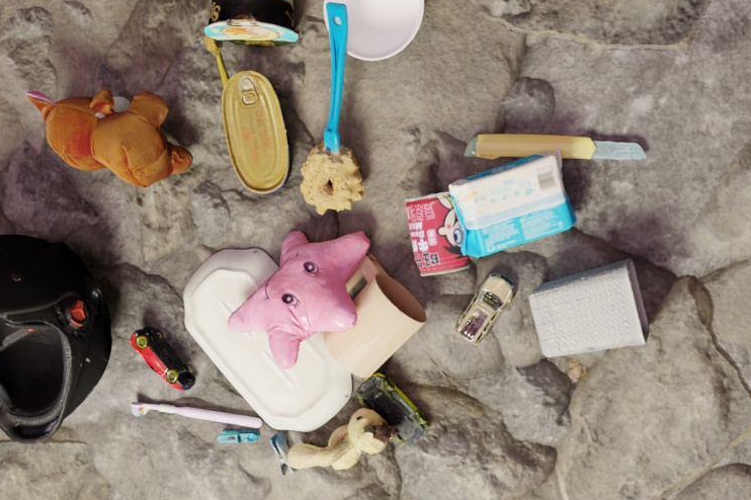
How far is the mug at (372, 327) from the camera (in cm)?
114.2
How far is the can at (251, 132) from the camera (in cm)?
114.5
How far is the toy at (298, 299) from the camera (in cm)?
112.1
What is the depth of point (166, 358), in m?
1.226
